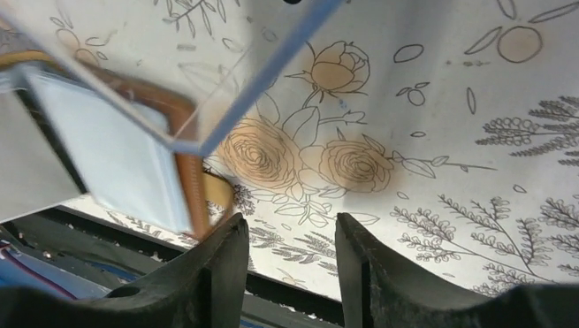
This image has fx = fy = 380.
The spot at (139, 293) sits 7.3 cm from the camera.
The range from the camera to the spot at (70, 225) is 31.7 cm.
Comparing how far the spot at (65, 152) and the spot at (261, 9) are from the camera, the farther is the spot at (65, 152).
In camera coordinates, the spot at (271, 170) has a depth of 15.9 cm.
The z-distance from the camera to the spot at (94, 1) is 13.2 cm.
